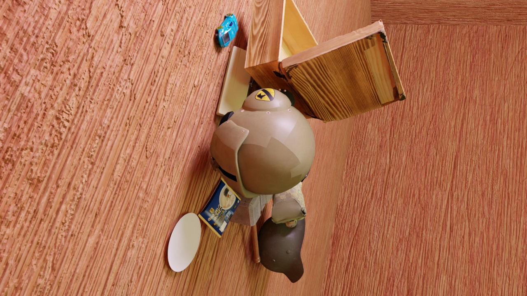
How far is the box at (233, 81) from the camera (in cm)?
99.1
